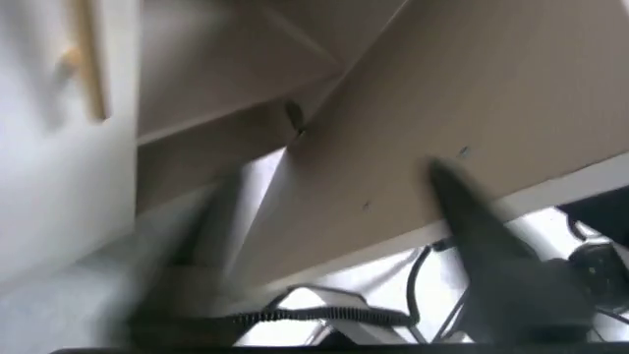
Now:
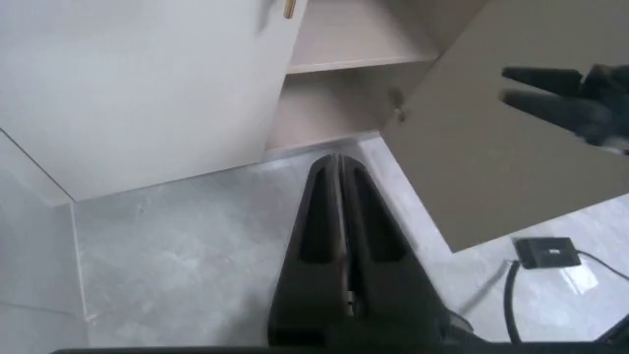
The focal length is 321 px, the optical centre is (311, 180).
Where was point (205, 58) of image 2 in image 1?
out of view
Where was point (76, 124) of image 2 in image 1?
out of view
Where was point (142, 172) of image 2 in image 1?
out of view
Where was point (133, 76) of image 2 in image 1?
out of view
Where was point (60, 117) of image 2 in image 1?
out of view
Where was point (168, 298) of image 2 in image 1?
out of view
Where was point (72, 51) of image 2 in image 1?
out of view
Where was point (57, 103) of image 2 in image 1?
out of view
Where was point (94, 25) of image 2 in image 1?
out of view
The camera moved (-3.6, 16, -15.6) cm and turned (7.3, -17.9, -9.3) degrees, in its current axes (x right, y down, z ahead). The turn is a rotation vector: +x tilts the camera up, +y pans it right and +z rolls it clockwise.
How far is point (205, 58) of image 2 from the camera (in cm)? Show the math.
Same point in image 1: out of view, so can't triangulate
Estimated depth ≈ 40.7 cm
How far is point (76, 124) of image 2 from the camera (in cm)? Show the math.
Same point in image 1: out of view, so can't triangulate
Estimated depth ≈ 41.9 cm
